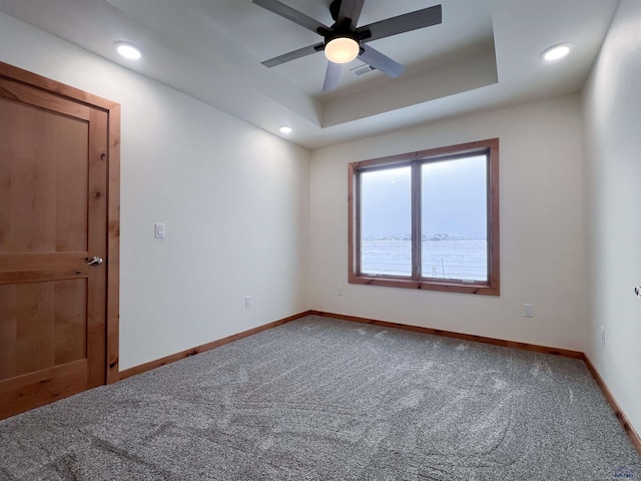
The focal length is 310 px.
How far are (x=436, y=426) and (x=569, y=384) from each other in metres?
1.27

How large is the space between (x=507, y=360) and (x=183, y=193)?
3323mm

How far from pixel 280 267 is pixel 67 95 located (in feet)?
8.62

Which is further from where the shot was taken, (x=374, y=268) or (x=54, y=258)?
(x=374, y=268)

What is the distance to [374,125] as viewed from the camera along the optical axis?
3648mm

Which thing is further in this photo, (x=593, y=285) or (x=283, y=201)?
(x=283, y=201)

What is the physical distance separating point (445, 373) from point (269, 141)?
3.14m

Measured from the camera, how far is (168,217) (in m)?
2.76

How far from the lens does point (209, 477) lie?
1378 millimetres

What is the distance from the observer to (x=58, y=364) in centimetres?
210

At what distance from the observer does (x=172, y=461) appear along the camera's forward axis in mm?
1479

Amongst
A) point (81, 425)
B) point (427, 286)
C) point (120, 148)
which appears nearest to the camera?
point (81, 425)

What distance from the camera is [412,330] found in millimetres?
3701

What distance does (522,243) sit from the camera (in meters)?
3.09

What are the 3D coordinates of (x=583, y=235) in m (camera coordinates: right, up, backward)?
(2.39, 0.04, -2.80)

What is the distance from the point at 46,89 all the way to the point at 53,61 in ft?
0.71

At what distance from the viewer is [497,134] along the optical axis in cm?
323

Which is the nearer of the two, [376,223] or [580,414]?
[580,414]

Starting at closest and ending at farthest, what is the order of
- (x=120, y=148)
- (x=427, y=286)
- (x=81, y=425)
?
(x=81, y=425) → (x=120, y=148) → (x=427, y=286)

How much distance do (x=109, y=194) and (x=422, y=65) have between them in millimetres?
2966

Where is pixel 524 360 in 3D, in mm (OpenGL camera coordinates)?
(1830, -1074, -2764)

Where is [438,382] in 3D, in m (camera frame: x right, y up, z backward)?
(0.90, -1.08, -2.35)

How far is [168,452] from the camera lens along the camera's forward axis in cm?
154
